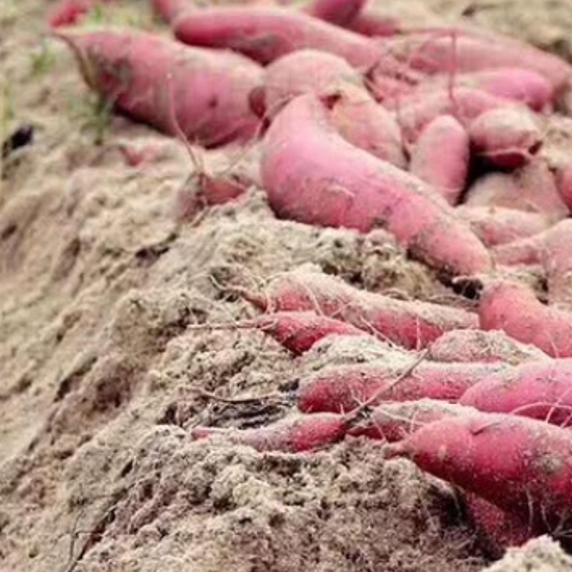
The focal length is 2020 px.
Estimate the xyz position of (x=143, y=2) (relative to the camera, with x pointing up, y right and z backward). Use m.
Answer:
(0.59, -0.30, -4.18)

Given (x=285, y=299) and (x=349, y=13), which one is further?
(x=349, y=13)

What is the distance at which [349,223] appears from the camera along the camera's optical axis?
9.54ft

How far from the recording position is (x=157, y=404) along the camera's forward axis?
261 centimetres

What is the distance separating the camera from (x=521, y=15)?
4.40 metres

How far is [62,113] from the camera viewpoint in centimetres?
396

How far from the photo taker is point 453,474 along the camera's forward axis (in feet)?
7.23

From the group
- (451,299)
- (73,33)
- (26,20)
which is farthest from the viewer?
(26,20)

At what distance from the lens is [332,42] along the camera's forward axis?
141 inches

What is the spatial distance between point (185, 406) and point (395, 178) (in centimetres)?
56

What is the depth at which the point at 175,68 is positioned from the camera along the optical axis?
141 inches

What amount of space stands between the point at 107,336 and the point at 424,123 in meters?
0.70

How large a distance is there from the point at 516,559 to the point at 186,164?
5.29ft

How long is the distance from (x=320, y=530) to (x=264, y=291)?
0.51m

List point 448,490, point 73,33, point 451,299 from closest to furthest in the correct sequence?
point 448,490
point 451,299
point 73,33

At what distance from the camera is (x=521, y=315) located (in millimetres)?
2530

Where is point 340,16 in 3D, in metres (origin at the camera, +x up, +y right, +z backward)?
(0.51, 0.10, -3.77)

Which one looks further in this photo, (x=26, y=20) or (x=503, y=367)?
(x=26, y=20)

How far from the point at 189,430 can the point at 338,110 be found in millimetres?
873

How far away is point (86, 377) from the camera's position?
2849mm

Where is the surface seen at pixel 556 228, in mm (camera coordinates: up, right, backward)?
(82, 387, -2875)

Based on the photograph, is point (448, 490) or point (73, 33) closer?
point (448, 490)

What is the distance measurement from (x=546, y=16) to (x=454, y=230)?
174 centimetres
